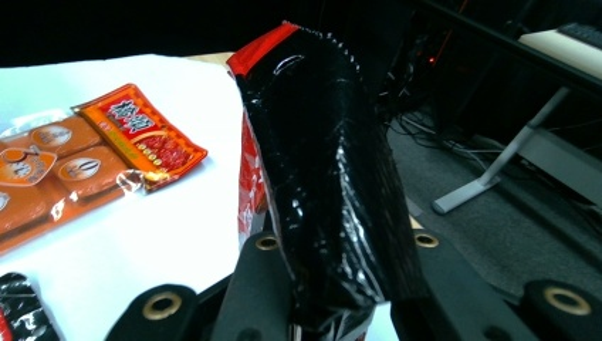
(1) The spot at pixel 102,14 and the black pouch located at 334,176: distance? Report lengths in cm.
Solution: roughly 115.4 cm
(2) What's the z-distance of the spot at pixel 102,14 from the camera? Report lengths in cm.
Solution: roughly 92.3 cm
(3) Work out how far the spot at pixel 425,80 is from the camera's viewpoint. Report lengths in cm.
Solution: roughly 192.0 cm
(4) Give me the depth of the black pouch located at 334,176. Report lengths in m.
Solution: roughly 0.060 m
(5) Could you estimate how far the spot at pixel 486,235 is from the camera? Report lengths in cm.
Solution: roughly 133.1 cm
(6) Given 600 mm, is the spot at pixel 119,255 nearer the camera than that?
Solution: yes
